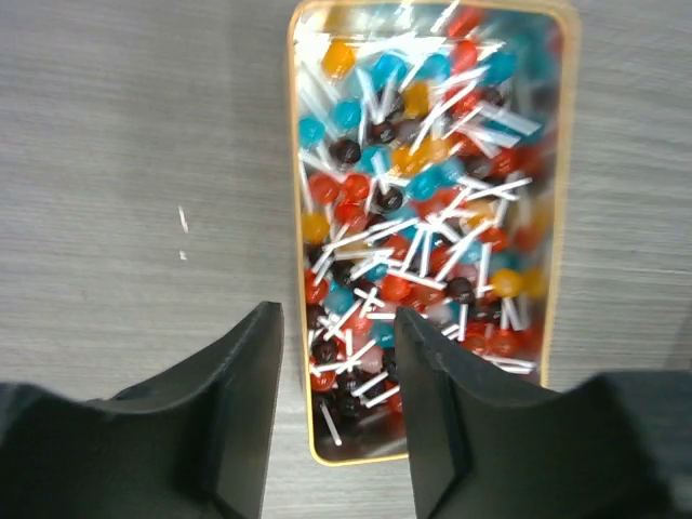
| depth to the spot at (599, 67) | 225 mm |
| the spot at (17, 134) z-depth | 184 mm |
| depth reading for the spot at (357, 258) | 208 mm |
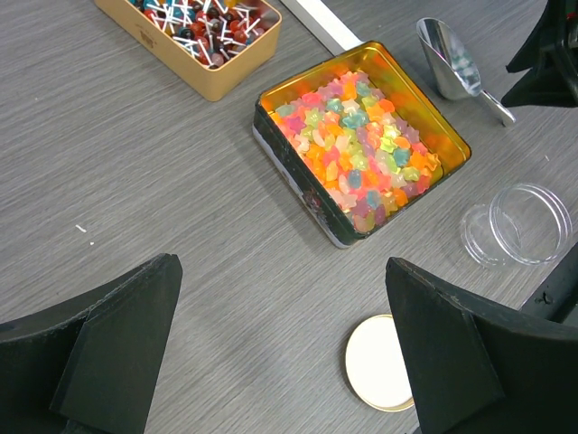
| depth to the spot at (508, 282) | 391 mm |
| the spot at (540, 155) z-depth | 458 mm |
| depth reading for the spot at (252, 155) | 378 mm |
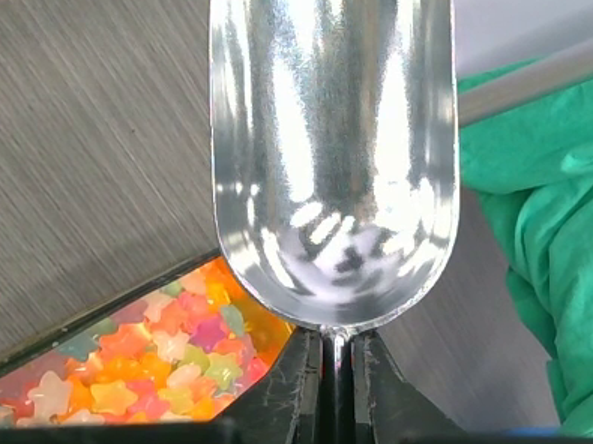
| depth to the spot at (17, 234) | 290 mm |
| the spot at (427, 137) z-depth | 140 mm |
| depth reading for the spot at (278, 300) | 139 mm |
